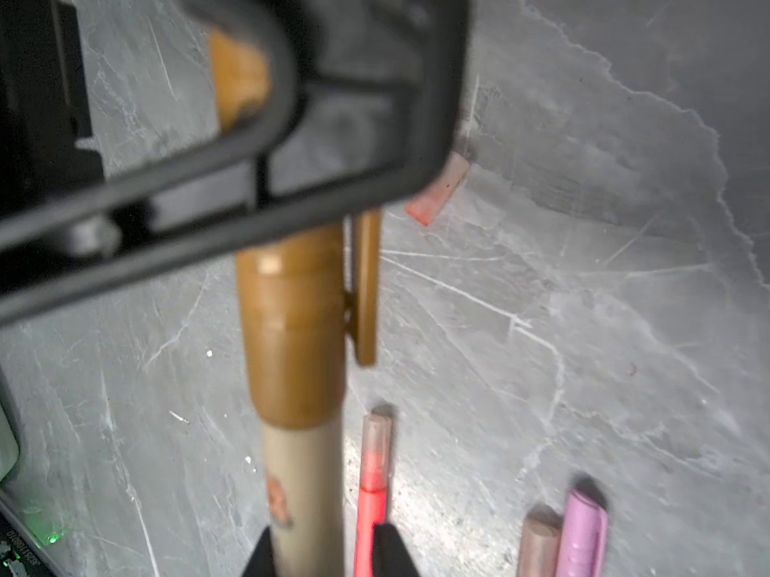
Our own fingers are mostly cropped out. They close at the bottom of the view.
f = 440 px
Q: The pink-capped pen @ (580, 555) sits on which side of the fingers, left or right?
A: Right.
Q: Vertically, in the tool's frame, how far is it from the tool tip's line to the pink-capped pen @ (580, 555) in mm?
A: 94 millimetres down.
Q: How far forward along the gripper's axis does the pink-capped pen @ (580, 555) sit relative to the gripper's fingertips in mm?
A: Approx. 61 millimetres.
